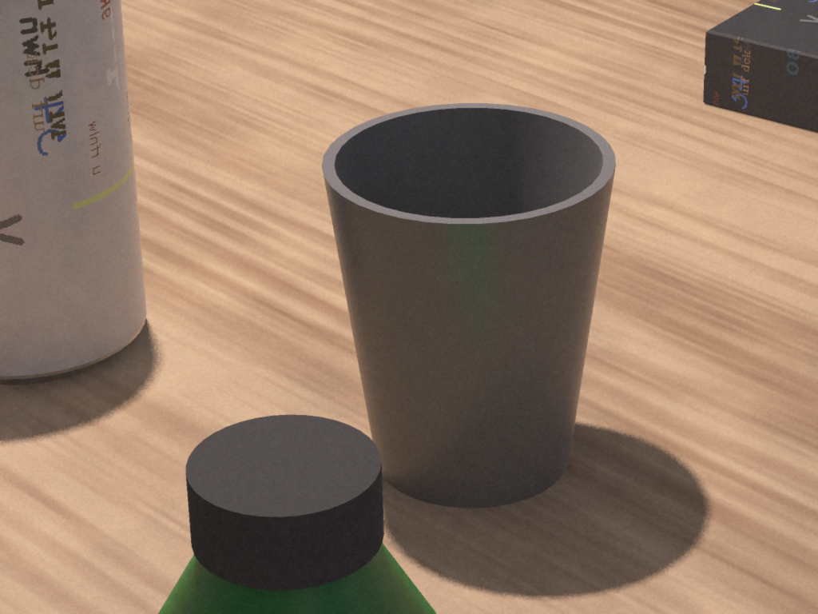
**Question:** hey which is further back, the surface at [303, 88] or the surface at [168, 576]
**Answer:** The surface at [303, 88].

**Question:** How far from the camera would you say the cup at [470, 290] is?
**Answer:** 55.7 centimetres.

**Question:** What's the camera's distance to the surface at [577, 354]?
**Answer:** 58.6 centimetres.

